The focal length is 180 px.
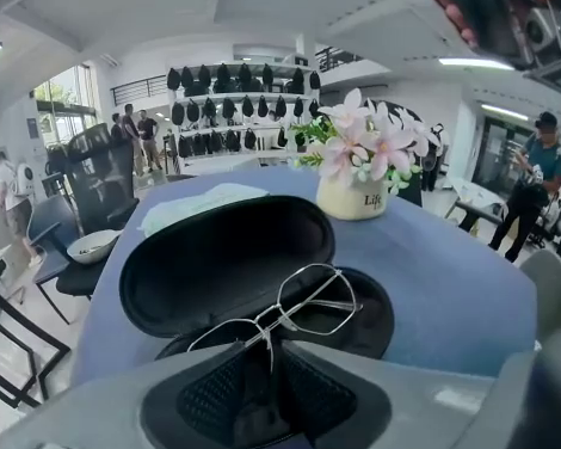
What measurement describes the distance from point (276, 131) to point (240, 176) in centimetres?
237.8

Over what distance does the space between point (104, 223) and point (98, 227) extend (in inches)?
2.27

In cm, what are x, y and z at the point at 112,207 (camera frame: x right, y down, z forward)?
(-102.4, -14.7, 86.4)

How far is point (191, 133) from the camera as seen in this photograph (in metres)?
2.080

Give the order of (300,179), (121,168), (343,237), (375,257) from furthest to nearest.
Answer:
1. (121,168)
2. (300,179)
3. (343,237)
4. (375,257)

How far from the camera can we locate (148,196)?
0.457 metres

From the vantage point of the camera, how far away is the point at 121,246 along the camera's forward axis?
23.2 centimetres

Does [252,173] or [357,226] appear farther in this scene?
[252,173]

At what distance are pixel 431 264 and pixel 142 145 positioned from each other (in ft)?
18.633

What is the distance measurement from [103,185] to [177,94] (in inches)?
69.29

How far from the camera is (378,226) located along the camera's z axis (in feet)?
0.931

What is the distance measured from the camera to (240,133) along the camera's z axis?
7.648 feet

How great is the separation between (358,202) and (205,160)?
7.370 ft

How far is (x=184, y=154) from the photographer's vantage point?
2.121 meters

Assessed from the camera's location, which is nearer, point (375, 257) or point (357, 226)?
point (375, 257)

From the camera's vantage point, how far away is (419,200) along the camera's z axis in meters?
0.858

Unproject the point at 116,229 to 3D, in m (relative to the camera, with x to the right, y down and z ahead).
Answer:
(-1.036, -0.004, 0.895)

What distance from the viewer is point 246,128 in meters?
2.329

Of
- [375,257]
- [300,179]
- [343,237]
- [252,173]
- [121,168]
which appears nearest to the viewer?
[375,257]

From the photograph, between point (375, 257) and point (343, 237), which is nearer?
point (375, 257)

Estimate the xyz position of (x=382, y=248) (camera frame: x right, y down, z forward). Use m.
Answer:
(0.139, 0.030, 0.229)

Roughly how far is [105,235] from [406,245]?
1352 millimetres

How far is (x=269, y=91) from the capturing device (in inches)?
90.06
